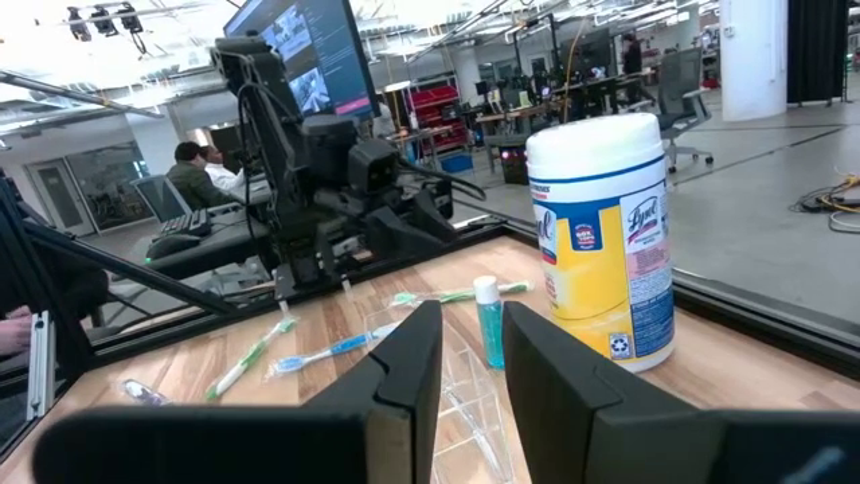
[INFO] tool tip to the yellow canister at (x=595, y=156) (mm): 258
